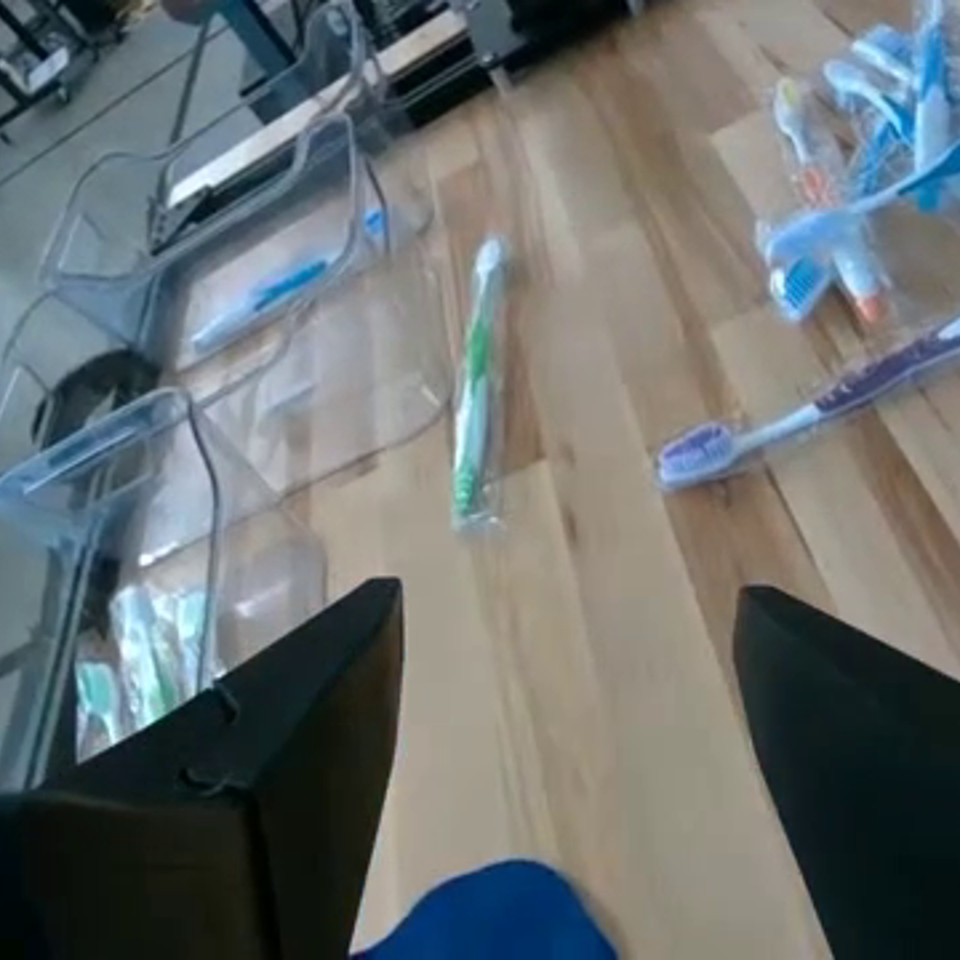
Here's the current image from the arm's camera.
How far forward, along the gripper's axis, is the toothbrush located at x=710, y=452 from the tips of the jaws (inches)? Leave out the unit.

9.0

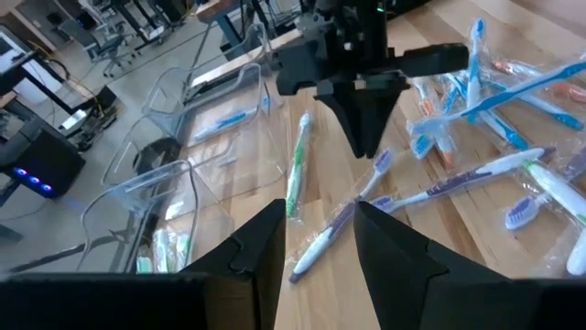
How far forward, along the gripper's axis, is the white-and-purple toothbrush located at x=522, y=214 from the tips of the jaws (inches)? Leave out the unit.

4.9

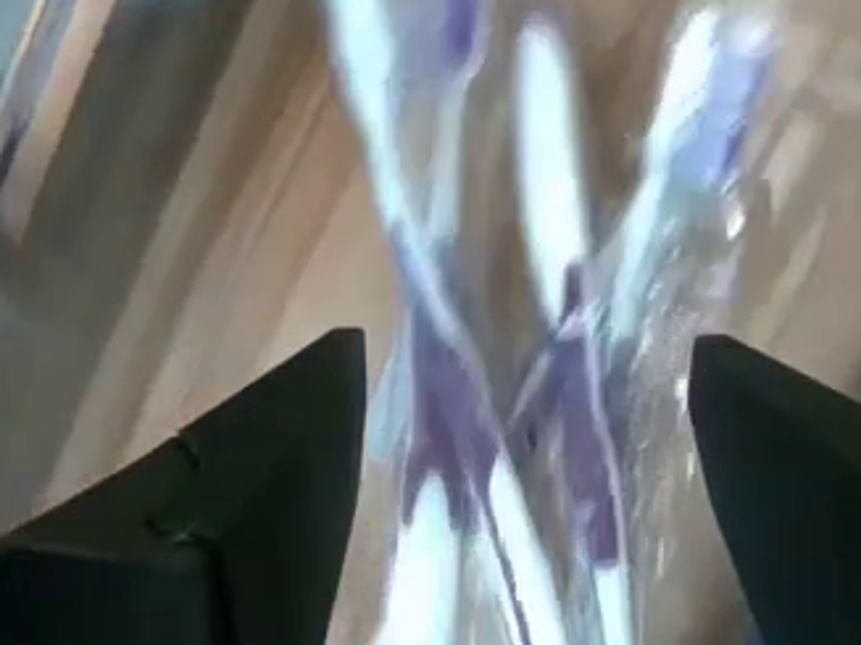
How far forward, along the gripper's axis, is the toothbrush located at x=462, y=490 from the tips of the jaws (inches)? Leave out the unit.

2.0

